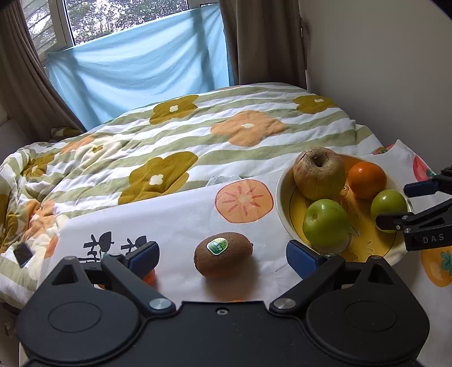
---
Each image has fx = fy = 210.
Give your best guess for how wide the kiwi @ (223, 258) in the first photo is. 4.4 centimeters
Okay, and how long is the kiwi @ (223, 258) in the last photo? 6.2 centimeters
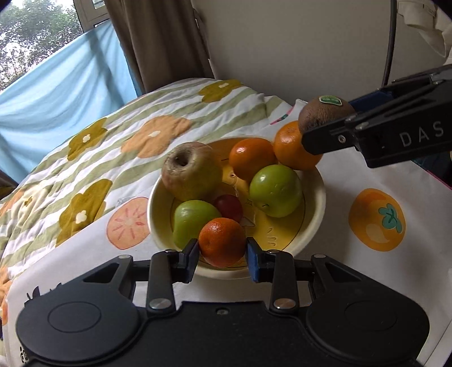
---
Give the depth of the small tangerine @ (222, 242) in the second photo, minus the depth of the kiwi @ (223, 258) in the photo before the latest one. -7.1 centimeters
